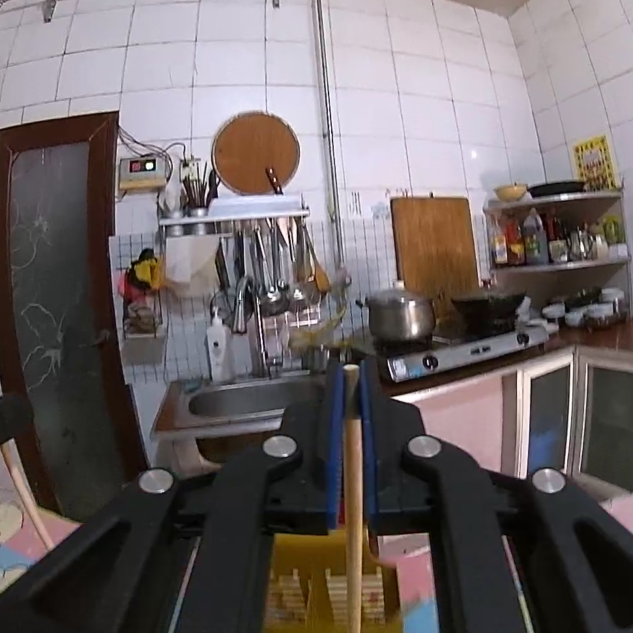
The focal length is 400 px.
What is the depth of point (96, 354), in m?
1.37
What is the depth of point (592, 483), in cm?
125.4
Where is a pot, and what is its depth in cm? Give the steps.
Location: (399, 313)
Edges: (369, 328), (431, 301)
Size in the image = √((431 − 369)² + (328 − 301)²) = 68 px
Actual size ≈ 23.8 cm
Distance from the camera = focal length × actual size ÷ size in the image = 400 × 23.8 ÷ 68 = 140.0 cm
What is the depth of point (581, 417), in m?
1.35
